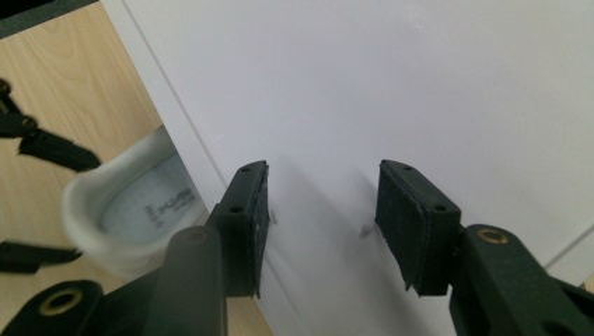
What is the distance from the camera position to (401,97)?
156 mm

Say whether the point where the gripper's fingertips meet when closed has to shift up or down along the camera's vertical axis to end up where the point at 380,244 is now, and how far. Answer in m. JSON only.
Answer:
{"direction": "down", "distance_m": 0.020}

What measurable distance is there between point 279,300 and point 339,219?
0.04 metres

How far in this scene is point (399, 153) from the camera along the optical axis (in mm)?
135

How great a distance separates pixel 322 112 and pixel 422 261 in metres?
0.09

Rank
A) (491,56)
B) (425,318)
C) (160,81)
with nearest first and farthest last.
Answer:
(425,318) → (160,81) → (491,56)

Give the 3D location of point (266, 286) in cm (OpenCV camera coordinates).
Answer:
(-0.9, 3.5, 9.1)

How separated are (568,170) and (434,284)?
0.389 feet

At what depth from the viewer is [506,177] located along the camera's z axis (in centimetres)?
13.5

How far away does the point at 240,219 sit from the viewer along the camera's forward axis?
0.07 meters

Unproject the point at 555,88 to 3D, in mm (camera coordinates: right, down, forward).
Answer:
(147, -45, 171)

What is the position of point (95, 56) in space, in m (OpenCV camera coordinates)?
(-0.233, -0.129, 0.351)

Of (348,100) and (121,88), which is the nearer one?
(348,100)

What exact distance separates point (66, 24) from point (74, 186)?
0.29m

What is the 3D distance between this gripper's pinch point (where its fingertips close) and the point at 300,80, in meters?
0.06

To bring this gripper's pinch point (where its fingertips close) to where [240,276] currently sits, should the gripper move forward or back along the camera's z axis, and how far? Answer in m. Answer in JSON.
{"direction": "back", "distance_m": 0.039}

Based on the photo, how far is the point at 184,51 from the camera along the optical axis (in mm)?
146

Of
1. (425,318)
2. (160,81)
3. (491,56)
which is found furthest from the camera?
(491,56)

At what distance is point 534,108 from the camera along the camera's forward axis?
0.538ft

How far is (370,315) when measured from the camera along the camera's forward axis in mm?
94

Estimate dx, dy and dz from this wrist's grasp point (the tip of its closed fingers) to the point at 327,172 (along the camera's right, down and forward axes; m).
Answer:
(0.003, -0.004, 0.009)

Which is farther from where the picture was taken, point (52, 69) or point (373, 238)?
point (52, 69)

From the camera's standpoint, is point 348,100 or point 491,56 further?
point 491,56

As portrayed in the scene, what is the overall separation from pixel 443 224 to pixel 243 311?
22.6 centimetres

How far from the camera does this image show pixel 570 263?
103mm

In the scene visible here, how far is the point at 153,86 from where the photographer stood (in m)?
0.13

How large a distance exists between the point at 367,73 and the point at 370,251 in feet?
0.32
